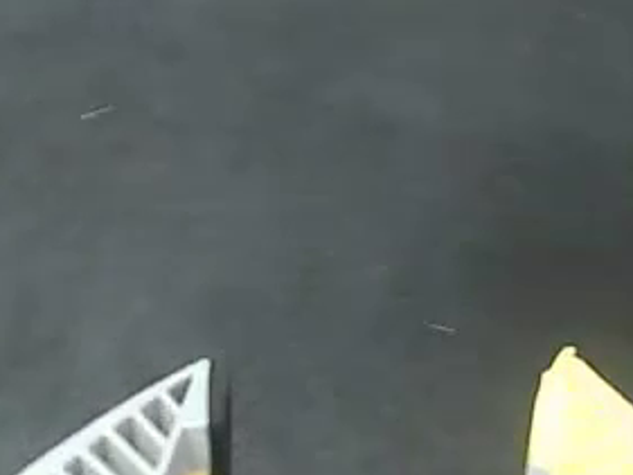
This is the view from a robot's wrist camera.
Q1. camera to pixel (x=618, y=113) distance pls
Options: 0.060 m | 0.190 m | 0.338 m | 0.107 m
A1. 0.190 m

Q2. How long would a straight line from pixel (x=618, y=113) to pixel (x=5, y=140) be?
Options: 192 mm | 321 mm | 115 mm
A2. 115 mm

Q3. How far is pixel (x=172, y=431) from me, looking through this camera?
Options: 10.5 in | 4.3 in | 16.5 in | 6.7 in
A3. 4.3 in

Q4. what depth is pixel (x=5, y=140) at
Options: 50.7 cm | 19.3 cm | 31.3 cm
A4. 19.3 cm

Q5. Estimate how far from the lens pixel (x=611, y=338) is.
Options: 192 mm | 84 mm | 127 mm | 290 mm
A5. 192 mm

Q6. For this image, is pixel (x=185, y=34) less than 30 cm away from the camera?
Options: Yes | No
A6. Yes

